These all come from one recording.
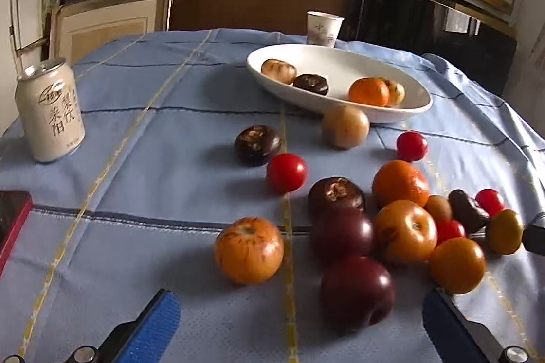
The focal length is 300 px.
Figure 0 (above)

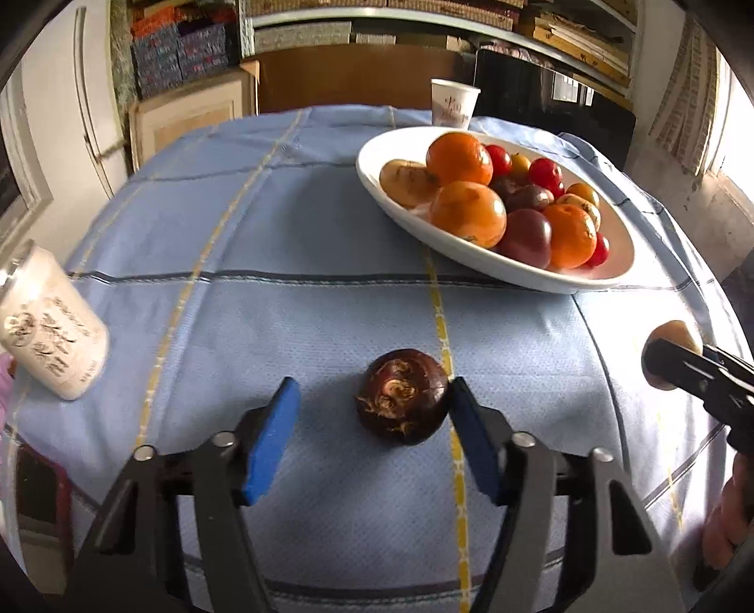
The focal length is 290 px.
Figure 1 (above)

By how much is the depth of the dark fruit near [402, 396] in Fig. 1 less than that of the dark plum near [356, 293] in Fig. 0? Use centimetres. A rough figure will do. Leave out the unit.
3
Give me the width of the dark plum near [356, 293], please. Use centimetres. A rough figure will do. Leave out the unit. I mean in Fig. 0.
4
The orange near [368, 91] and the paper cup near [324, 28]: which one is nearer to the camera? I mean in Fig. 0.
orange
